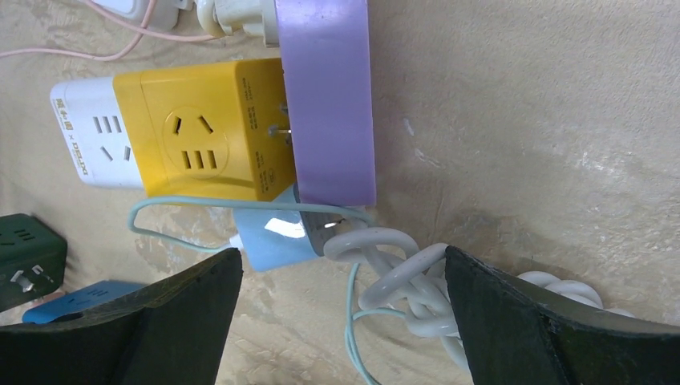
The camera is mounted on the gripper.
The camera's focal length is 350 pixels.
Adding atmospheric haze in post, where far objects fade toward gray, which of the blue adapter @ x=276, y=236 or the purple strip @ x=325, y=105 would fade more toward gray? The blue adapter.
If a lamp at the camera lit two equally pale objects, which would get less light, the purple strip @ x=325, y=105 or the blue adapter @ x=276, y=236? The blue adapter.
